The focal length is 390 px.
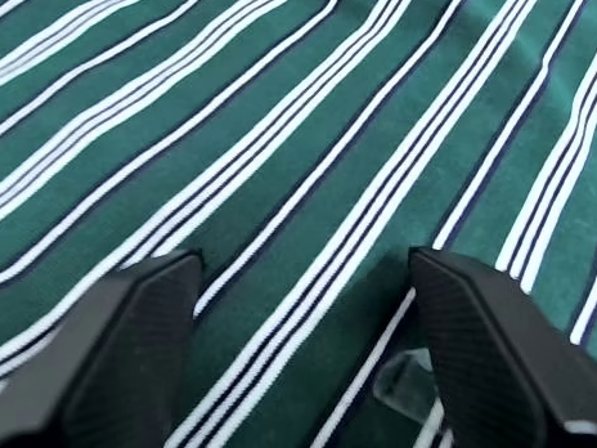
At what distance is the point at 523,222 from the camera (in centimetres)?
11.4

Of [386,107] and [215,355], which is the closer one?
[215,355]

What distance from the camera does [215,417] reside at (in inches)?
3.26

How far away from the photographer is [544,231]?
11.3 centimetres

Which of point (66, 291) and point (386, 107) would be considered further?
point (386, 107)

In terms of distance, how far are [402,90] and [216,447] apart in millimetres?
118

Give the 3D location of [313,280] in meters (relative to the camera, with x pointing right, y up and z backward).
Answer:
(0.004, -0.015, -0.101)

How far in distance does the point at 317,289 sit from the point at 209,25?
105 mm

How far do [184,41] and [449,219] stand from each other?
0.107 m

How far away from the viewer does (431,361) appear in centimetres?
9.0

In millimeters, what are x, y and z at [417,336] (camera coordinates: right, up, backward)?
(29, -28, -95)

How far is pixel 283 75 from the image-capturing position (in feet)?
0.442

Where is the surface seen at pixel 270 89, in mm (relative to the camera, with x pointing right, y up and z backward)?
(-9, 44, -131)

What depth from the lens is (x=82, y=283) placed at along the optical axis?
0.314 ft

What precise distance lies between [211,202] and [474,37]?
0.370 ft

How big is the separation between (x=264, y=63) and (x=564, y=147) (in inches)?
3.93

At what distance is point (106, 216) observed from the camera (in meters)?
0.104

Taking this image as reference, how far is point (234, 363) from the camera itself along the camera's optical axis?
0.089 m

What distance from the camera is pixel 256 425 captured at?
3.27 inches

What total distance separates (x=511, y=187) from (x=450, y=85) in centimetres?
4.1

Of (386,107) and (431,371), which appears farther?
(386,107)
